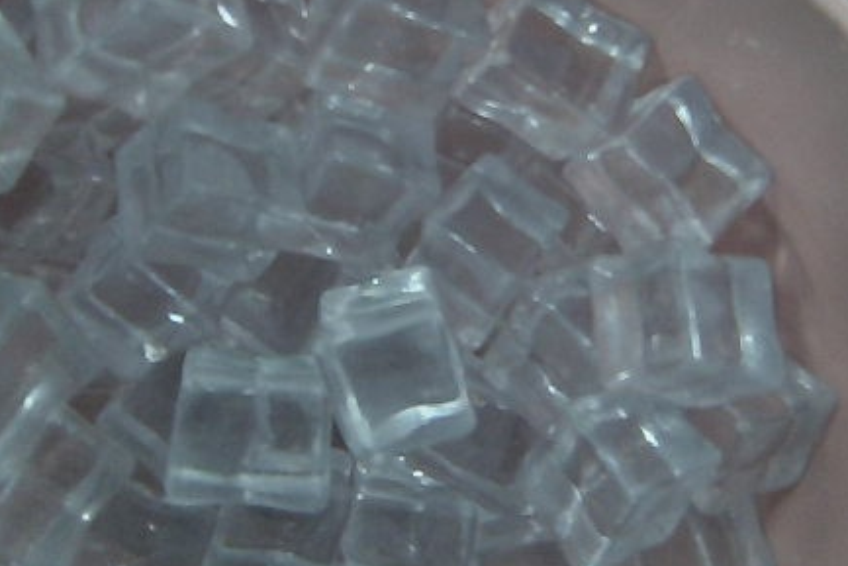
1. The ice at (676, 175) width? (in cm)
It measures about 2.8 centimetres.
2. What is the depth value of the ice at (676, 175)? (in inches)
The depth is 6.4 inches.
